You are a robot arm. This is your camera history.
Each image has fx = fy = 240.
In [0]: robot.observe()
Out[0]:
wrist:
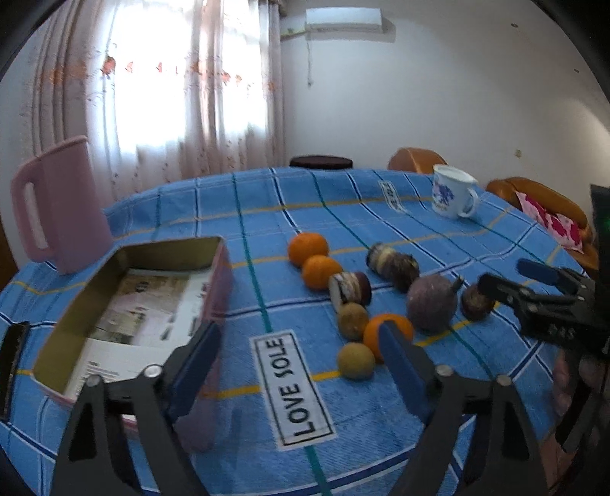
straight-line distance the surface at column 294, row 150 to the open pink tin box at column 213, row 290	258.2cm
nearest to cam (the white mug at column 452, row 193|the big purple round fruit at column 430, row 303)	The big purple round fruit
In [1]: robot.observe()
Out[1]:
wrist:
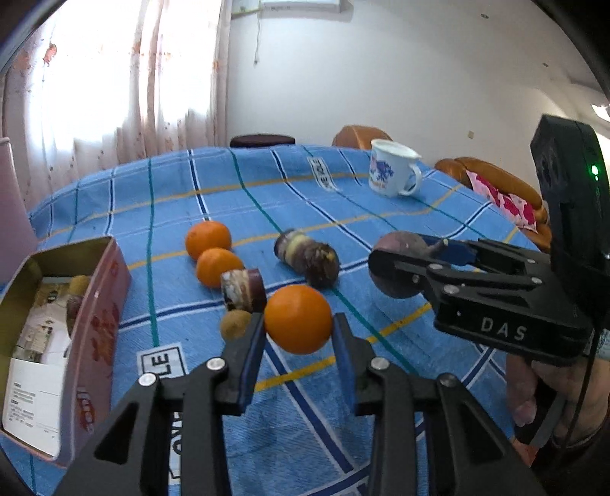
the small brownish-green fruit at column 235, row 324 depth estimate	14.2cm
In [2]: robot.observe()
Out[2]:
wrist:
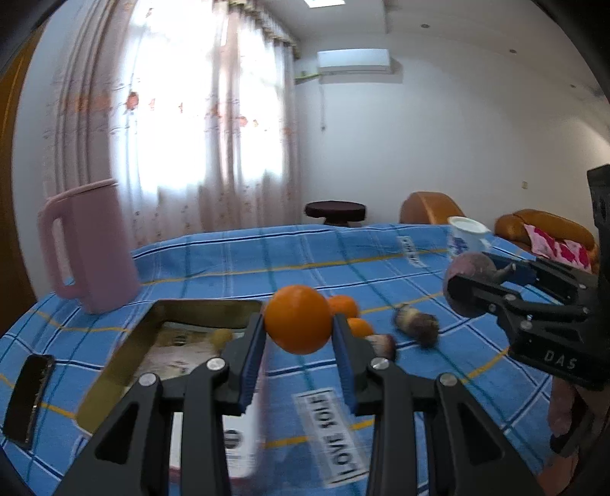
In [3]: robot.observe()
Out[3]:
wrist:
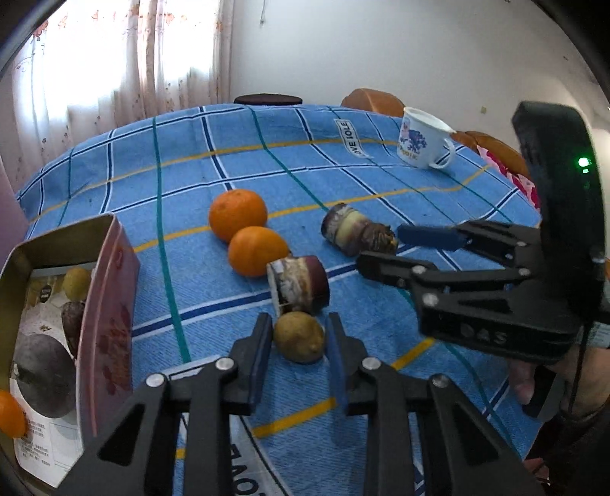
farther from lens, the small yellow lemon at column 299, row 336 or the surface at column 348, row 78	The surface at column 348, row 78
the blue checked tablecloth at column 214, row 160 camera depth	27.5cm
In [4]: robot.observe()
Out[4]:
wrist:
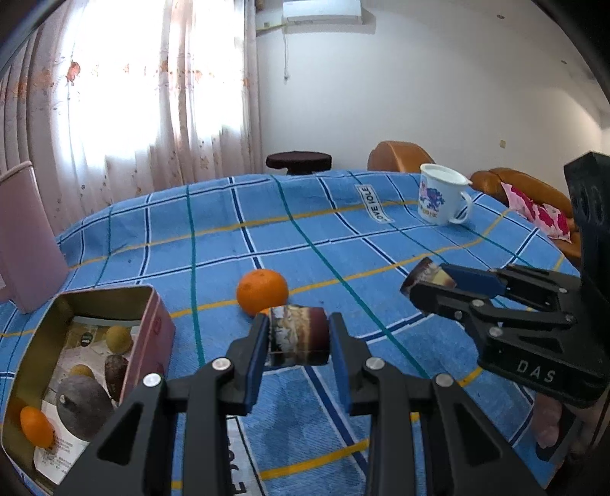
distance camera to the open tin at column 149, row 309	14.7cm
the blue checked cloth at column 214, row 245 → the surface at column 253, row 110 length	221.6cm
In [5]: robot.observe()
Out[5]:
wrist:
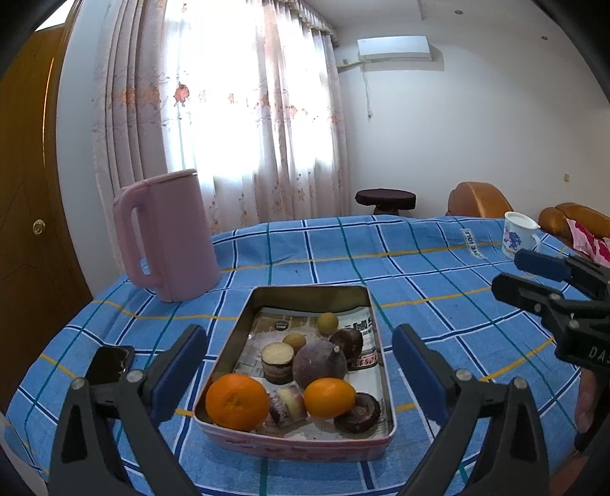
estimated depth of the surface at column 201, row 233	37.7cm
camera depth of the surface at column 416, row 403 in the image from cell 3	6.2cm
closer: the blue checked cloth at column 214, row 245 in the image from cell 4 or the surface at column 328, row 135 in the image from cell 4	The blue checked cloth at column 214, row 245 in the image from cell 4
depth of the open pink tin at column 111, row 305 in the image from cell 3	10.0cm
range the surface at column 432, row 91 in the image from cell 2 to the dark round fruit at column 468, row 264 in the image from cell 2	280.7cm
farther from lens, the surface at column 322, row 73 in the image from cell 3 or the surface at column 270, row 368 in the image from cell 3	The surface at column 322, row 73 in the image from cell 3
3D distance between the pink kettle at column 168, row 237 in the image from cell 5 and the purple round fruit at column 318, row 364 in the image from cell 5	29.4cm
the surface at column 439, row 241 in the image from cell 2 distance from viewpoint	50.3cm
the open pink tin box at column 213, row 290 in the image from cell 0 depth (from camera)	17.1cm
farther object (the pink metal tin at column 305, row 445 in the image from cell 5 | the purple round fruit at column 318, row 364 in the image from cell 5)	The purple round fruit
